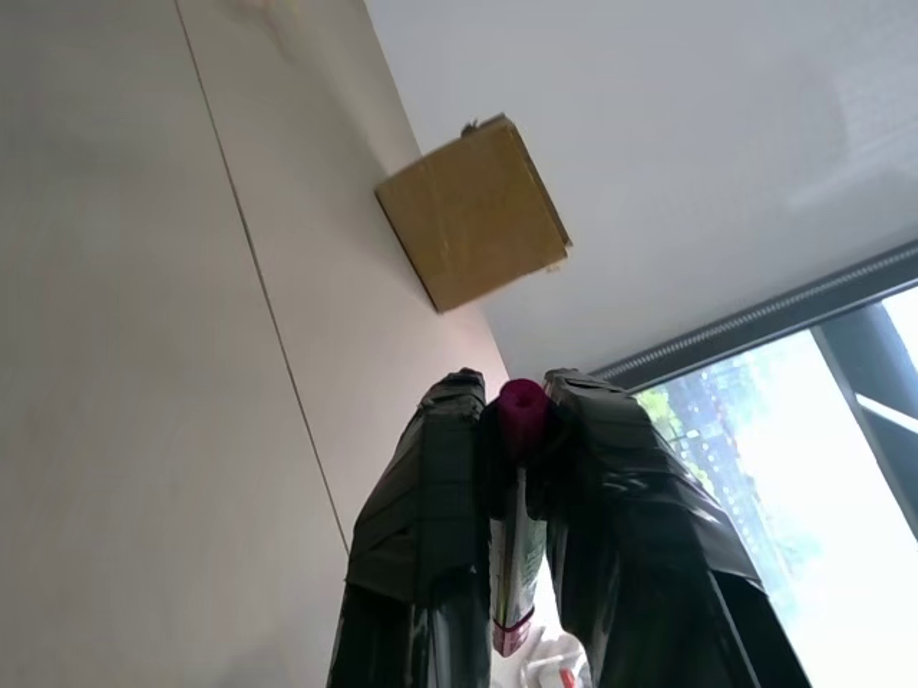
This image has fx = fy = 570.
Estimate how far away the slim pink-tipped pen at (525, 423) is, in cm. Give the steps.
Physical size ≈ 1.1 cm
Endpoints: (518, 378), (531, 455)
Size in pixels = √((531 - 518)² + (455 - 378)²) = 78 px
Distance = focal length × physical size / size in pixels = 570 × 1.1 / 78 = 8.0 cm
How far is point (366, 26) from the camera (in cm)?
83.0
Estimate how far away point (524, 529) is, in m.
0.088
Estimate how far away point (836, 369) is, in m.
0.997
